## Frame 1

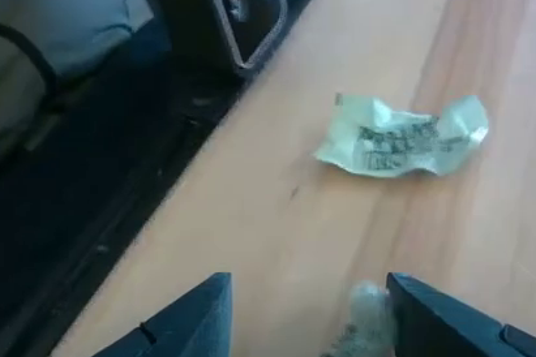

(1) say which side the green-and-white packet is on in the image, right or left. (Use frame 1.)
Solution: right
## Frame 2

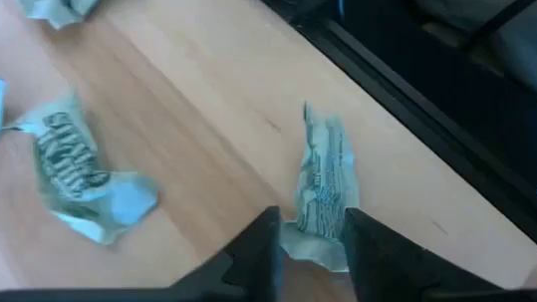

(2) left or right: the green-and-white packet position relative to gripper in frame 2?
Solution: left
